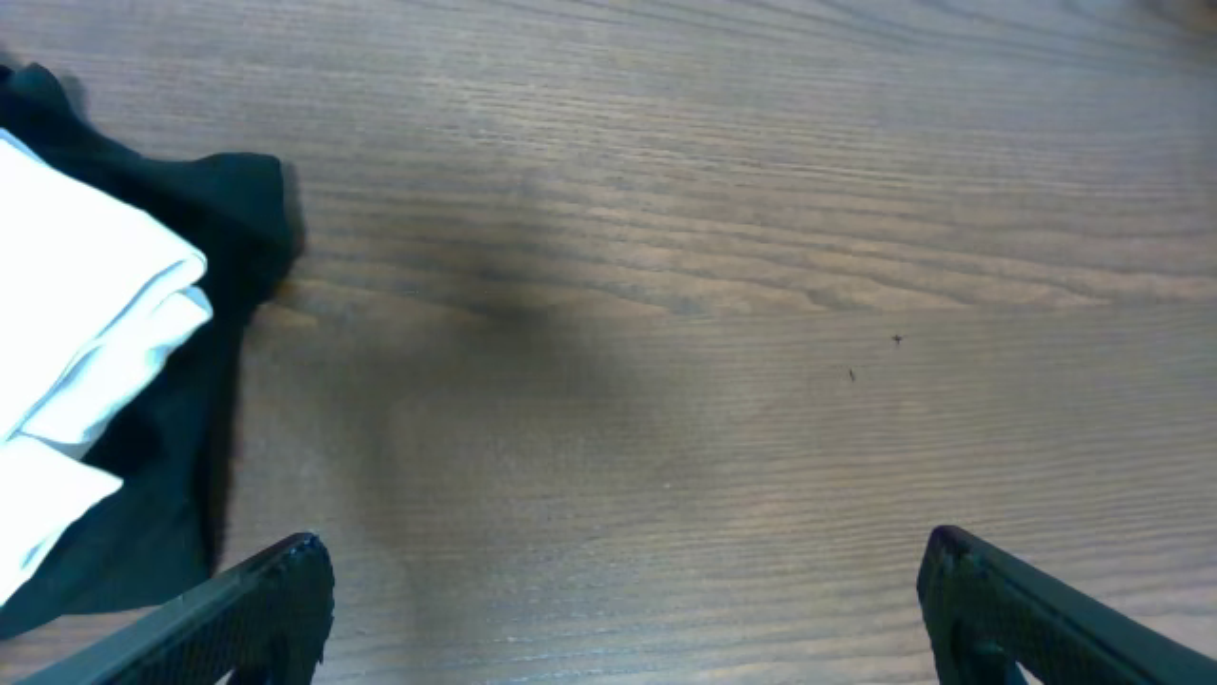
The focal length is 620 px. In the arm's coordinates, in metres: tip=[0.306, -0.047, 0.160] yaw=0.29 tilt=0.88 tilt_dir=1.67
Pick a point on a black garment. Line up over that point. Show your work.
Black garment: at (134, 554)
Spot straight below the gripper: (513, 585)
Gap right in the image ≈ -0.125 m
Gap up in the image ≈ 0.006 m
Image right, in the arm's axes = (cos(yaw), sin(yaw)) = (cos(0.29), sin(0.29)) = (0.958, 0.286)
Image up, in the arm's axes = (-sin(yaw), cos(yaw)) = (-0.286, 0.958)
Move = gap right × image right + gap up × image up = -0.125 × (0.958, 0.286) + 0.006 × (-0.286, 0.958) = (-0.121, -0.030) m
New position = tip + move = (0.306, -0.047) + (-0.121, -0.030) = (0.185, -0.077) m
Distance to move = √((-0.121)² + (-0.030)²) = 0.125 m
Lined up to begin with (within 0.02 m)? 0.125 ≥ 0.02, so no
